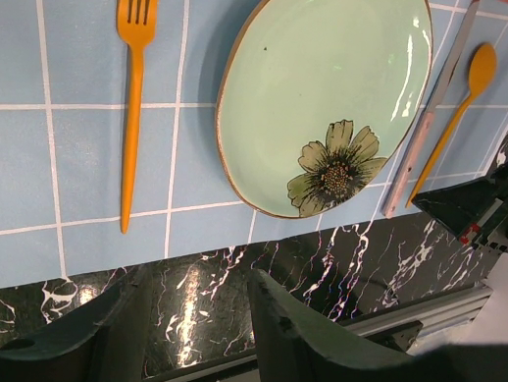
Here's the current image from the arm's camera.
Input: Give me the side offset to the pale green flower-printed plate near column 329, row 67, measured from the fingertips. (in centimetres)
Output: Close to 9.4 centimetres right.
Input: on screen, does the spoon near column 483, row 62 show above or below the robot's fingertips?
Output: In the image, the spoon near column 483, row 62 is above the robot's fingertips.
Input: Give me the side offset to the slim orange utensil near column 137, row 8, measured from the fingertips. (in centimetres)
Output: Close to 3.7 centimetres left.
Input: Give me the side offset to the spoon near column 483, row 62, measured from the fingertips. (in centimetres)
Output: Close to 27.0 centimetres right.
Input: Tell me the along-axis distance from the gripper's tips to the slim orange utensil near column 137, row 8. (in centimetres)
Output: The slim orange utensil near column 137, row 8: 15.1 centimetres.
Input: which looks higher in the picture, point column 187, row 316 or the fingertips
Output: The fingertips are higher in the picture.
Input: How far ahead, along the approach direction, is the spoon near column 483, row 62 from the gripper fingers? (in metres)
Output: It's 0.278 metres.
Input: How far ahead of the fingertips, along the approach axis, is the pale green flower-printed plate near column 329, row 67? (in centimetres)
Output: Close to 19.6 centimetres.
